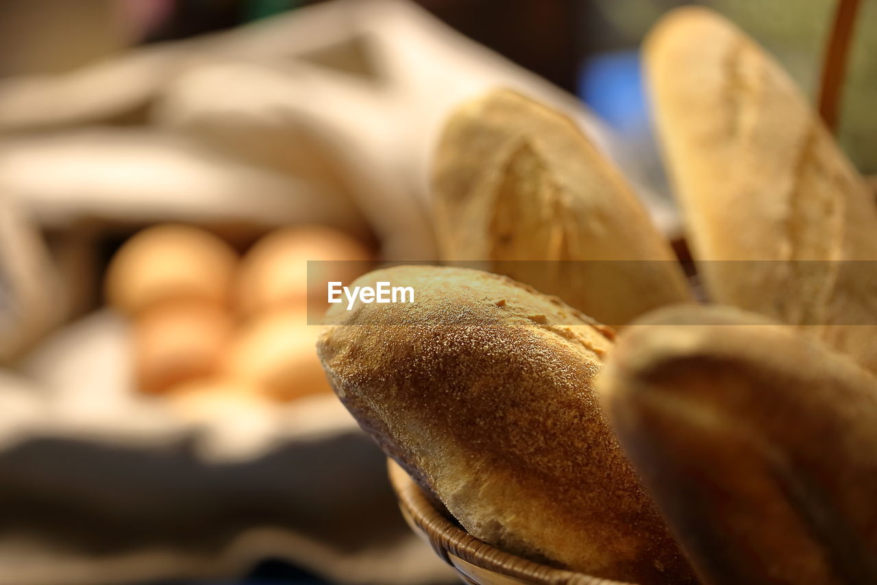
### What's the 3D distance the crusty bread loaf at [548, 211] to the wicker basket at [472, 548]? I need it in cm.
roughly 15.3 centimetres

### gripper aperture needed for the crusty bread loaf at [548, 211]? I need it in cm.
roughly 6.1 centimetres

